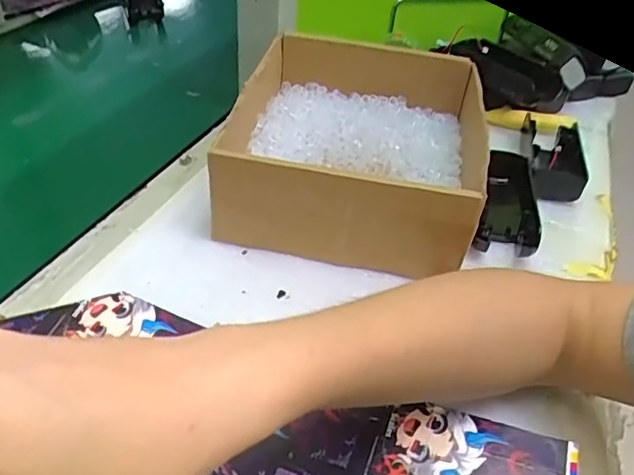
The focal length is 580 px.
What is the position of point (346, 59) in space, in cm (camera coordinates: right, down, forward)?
(2.6, -15.6, 50.5)

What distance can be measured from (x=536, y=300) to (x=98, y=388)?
0.20 metres

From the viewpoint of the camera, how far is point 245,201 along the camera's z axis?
1.185 feet

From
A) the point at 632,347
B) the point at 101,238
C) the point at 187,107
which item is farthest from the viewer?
the point at 187,107

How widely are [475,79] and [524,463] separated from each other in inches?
10.98

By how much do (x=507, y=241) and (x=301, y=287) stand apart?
157mm

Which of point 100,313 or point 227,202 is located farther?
point 227,202

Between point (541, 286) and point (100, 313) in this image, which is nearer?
point (541, 286)

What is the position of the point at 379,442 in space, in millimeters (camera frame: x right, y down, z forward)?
(31, 100, 281)

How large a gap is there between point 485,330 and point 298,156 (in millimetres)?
250

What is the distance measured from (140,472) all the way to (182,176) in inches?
13.47

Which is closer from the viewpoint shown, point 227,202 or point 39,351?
point 39,351

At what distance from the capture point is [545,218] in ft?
1.41

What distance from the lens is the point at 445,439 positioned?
11.00 inches

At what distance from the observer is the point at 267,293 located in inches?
14.06

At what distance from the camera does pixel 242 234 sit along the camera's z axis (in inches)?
14.91

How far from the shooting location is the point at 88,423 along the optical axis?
0.475 ft

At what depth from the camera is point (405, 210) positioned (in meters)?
0.35

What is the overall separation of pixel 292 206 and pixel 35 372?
0.22 metres

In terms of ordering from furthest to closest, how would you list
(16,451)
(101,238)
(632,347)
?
(101,238) > (632,347) > (16,451)

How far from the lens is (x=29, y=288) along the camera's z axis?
1.168 ft

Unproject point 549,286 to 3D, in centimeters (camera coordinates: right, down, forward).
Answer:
(11.8, 2.5, 29.4)

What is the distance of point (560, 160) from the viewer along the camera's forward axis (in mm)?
465
